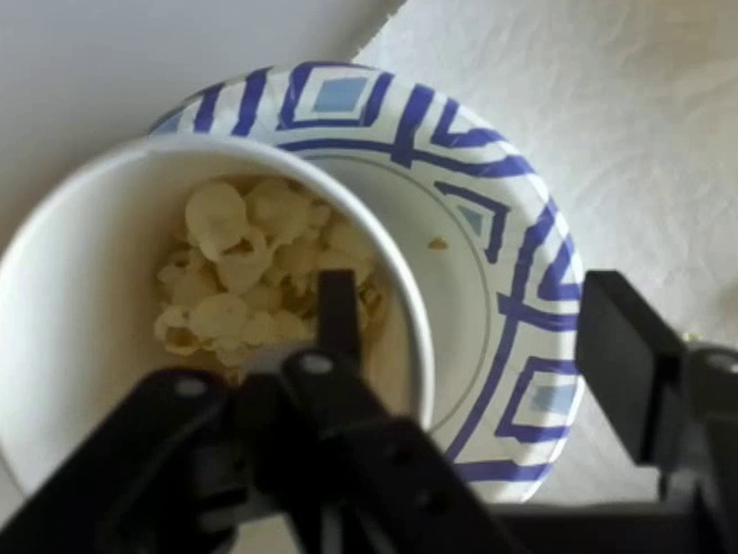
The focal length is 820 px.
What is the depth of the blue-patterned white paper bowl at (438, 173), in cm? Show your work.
Real span ≈ 12.6 cm
Opposite edges: (270, 69), (576, 410)
Span in pixels = √((576 − 270)² + (410 − 69)²) = 458 px
Depth = focal length × real span / span in pixels = 820 × 12.6 / 458 = 22.6 cm
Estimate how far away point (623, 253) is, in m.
0.255
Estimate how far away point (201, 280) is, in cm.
22.5
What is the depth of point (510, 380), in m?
0.236
